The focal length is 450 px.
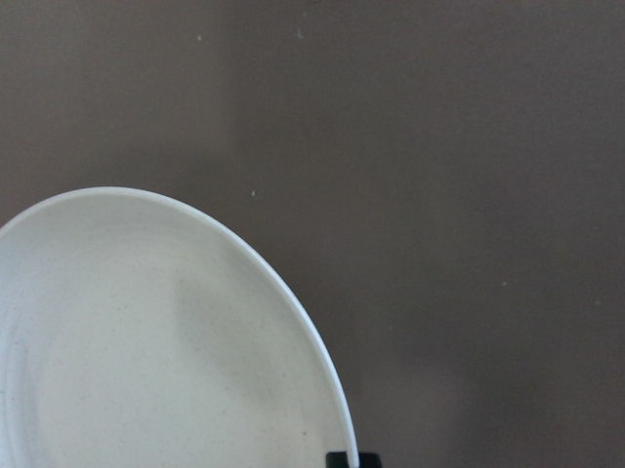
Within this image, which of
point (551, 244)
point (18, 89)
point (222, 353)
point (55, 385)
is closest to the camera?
point (551, 244)

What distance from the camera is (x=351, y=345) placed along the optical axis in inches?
7.93

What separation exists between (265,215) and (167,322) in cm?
6.5

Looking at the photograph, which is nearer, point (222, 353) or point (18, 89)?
point (222, 353)

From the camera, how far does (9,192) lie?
26.6cm

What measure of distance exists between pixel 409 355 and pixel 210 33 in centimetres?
17.6

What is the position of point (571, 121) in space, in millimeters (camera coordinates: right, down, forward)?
(97, -42, 169)

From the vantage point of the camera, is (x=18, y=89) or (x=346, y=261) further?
(x=18, y=89)

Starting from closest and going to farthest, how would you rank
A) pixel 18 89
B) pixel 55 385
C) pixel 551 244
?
pixel 551 244, pixel 55 385, pixel 18 89

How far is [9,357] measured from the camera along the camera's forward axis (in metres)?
0.222

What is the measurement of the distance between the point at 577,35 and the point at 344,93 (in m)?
0.091

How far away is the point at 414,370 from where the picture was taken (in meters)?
0.193

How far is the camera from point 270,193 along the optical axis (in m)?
0.211

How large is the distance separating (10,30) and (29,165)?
0.261ft

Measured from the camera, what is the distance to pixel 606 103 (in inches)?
6.48

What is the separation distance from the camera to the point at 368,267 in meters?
0.197

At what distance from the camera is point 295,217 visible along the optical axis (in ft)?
0.681

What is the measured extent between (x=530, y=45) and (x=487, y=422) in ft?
0.493

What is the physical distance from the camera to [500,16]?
0.175 meters

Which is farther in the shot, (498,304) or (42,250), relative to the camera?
(42,250)

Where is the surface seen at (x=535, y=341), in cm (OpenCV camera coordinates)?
(8.7, 4.3, 17.7)

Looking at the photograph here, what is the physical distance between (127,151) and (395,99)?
14.1cm

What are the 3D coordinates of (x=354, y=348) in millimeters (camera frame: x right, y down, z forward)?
(18, 52, 201)
